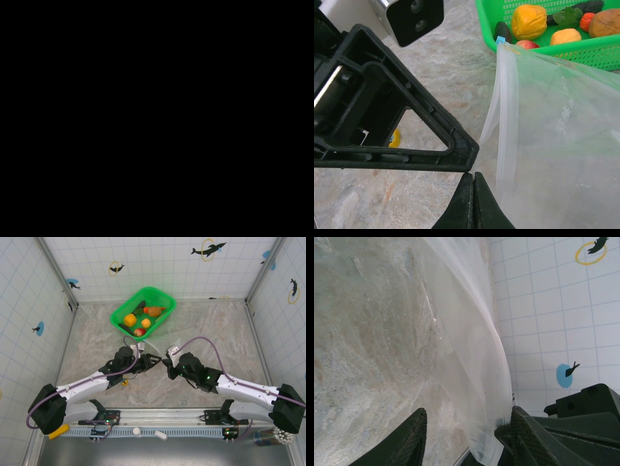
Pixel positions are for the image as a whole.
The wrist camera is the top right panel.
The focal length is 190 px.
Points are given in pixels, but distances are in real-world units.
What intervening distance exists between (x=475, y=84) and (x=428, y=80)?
10.4cm

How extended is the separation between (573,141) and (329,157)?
0.294 metres

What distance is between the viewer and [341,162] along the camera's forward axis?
0.239ft

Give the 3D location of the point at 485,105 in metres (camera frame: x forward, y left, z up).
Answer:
(0.342, -0.029, 0.018)

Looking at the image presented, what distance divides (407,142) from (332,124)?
24.5 centimetres

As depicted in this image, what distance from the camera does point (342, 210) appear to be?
26.2cm

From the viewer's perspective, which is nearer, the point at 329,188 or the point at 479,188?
the point at 479,188

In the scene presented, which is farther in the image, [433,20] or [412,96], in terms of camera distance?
[433,20]

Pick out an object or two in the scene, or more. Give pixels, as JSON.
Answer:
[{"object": "stiffer zipper", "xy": [504, 105]}]

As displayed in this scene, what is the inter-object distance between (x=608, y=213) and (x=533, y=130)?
135 mm

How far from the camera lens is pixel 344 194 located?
0.277 meters

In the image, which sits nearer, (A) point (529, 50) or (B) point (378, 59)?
(B) point (378, 59)

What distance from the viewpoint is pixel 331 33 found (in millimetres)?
90

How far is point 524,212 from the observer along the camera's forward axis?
0.757 ft

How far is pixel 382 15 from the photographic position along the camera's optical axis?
0.378 ft

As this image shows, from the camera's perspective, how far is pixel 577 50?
263 millimetres

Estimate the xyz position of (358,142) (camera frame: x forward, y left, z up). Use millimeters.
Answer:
(127, 75, -19)

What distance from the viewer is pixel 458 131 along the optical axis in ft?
0.299
